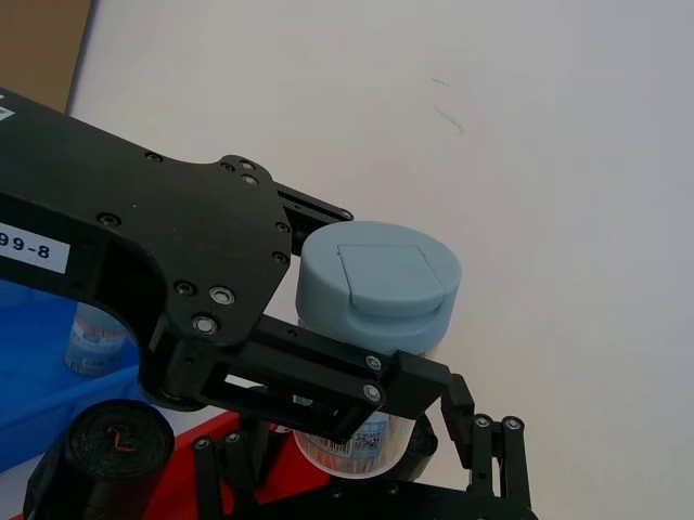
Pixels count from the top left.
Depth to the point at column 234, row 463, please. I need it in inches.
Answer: Approximately 5.0 inches.
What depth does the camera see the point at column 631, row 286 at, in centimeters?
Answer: The point at column 631, row 286 sits about 33.0 centimeters away.
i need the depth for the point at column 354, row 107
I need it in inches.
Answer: Somewhere near 17.4 inches.
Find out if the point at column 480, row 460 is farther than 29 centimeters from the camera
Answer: nope
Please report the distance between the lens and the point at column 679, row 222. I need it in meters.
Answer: Depth: 0.311 meters.
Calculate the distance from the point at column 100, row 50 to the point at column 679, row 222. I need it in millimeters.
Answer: They're about 777 millimeters apart.
